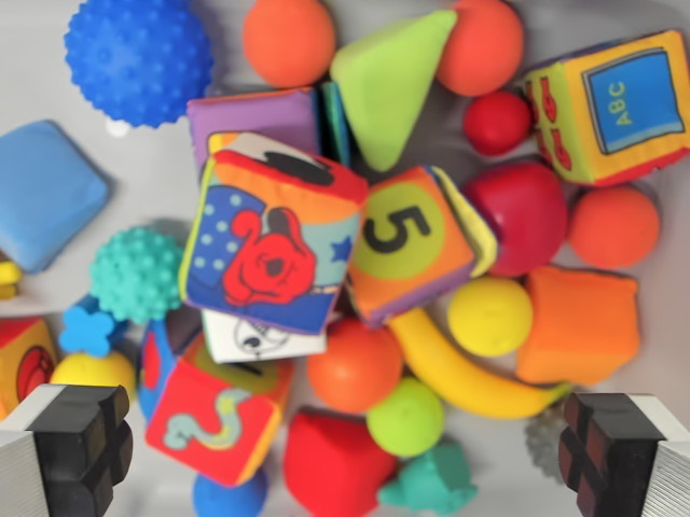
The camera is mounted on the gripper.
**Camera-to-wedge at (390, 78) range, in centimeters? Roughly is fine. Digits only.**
31

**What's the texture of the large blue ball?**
Bumpy, with small spikes

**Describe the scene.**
Colourful toys are scattered over a pale grey surface, including picture cubes, plain and knobbly balls, and a banana. Some of the toys are piled on each other near the middle. Dark gripper fingers show at the lower left and right.

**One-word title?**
Toys

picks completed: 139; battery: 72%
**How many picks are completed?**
139 picks

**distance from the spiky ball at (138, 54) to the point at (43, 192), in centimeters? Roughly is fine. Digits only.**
13

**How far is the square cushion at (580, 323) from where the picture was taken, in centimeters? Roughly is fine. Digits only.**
42

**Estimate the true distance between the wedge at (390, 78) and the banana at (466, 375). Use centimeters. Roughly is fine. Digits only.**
24

